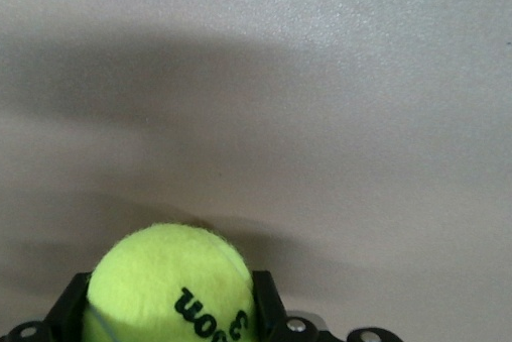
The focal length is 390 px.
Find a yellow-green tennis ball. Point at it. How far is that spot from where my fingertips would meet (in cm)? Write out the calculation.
Where the fingertips would meet: at (174, 299), depth: about 16.4 cm
Yellow-green tennis ball: at (169, 326), depth: about 11.7 cm
Forward = object depth - fingertip depth = 11.7 - 16.4 = -4.7 cm
Right of the fingertips: about 0.2 cm
Down from the fingertips: about -0.9 cm
Total distance = sqrt(forward^2 + right^2 + down^2) = sqrt((-4.7)^2 + 0.2^2 + (-0.9)^2) = 4.8 cm
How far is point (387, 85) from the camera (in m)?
0.14
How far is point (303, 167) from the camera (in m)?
0.15
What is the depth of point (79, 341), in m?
0.13
